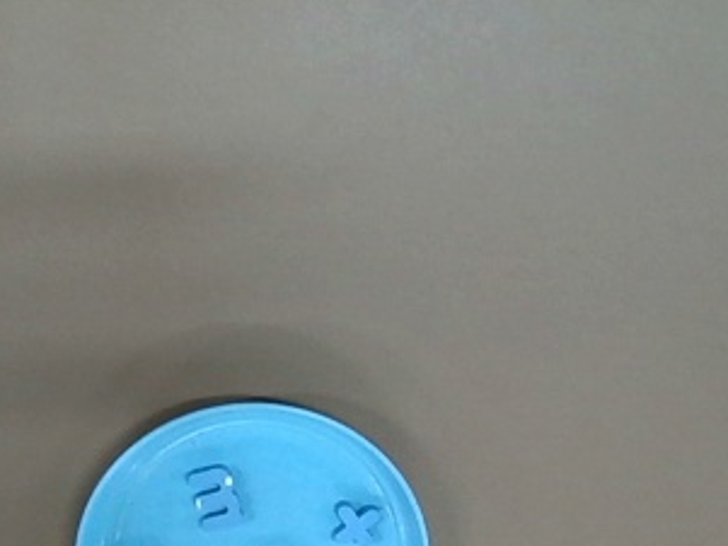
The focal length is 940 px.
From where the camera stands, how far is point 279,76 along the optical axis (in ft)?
1.589

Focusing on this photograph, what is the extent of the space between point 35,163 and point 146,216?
63mm

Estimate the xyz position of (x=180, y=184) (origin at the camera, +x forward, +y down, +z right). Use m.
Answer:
(0.489, -0.046, -0.097)

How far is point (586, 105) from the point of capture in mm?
504

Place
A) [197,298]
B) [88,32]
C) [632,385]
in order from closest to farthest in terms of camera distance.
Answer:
[88,32] → [197,298] → [632,385]

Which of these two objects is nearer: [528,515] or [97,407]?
[97,407]

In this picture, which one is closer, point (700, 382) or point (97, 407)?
point (97, 407)

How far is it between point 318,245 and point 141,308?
0.331ft

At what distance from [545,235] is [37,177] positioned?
0.271 meters

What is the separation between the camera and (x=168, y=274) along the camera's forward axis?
1.629 feet

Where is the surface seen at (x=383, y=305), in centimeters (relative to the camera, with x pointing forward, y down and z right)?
(51.2, 1.8, 1.0)

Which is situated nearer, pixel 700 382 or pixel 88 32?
pixel 88 32

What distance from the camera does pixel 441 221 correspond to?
50.7 cm

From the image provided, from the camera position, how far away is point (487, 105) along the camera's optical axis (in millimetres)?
499

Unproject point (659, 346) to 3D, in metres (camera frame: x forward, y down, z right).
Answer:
(0.533, 0.042, 0.163)

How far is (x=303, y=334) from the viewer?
0.510 metres

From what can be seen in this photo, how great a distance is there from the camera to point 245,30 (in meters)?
0.479

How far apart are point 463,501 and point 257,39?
0.279 metres

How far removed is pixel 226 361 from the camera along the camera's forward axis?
50.8 centimetres

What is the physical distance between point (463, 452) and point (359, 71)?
218mm

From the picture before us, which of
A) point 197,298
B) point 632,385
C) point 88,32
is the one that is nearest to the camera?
point 88,32

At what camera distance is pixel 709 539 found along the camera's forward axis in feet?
1.831

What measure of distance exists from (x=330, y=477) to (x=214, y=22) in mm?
252
